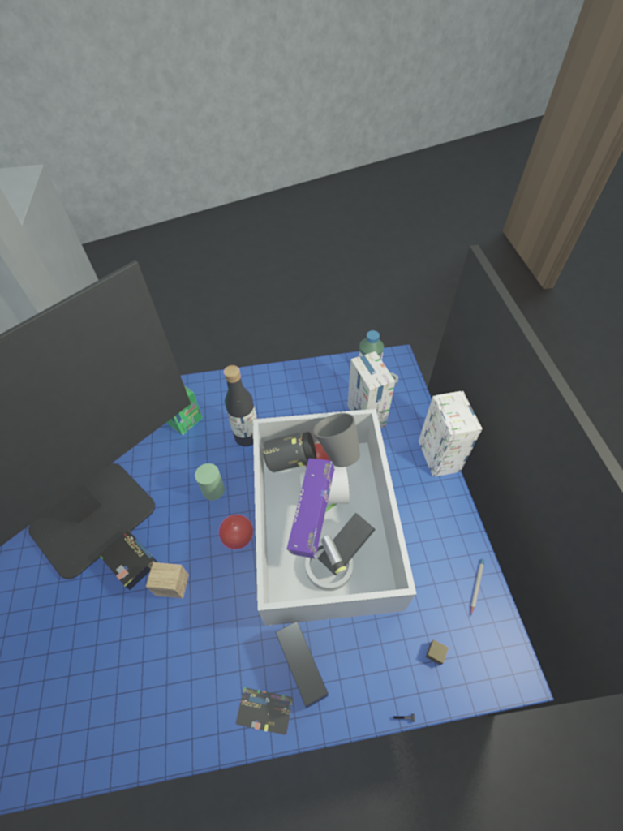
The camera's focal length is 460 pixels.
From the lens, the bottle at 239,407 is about 953 millimetres away.
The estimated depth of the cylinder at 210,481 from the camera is 932 millimetres.
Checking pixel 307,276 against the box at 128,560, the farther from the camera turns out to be pixel 307,276.
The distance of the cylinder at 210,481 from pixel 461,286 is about 740 millimetres.
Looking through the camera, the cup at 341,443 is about 883 millimetres away.
